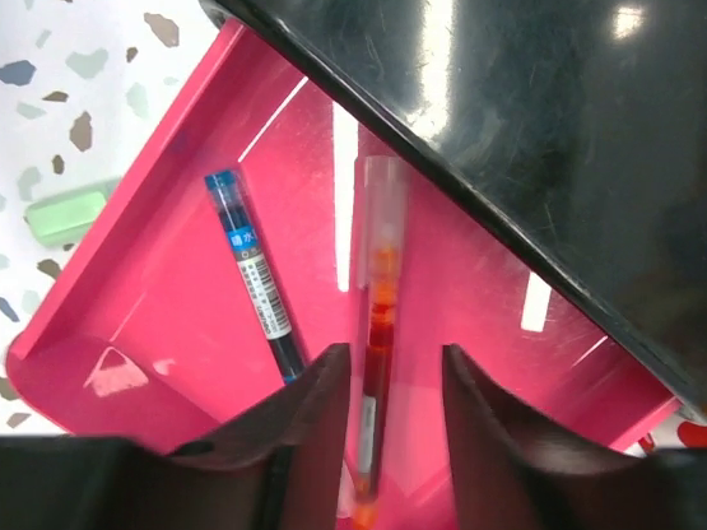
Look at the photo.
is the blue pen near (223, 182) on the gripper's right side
nope

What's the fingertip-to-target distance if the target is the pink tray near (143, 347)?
about 104 millimeters

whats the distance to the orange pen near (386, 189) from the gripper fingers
about 53 millimeters

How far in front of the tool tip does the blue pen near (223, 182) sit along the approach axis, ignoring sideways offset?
about 49 millimeters

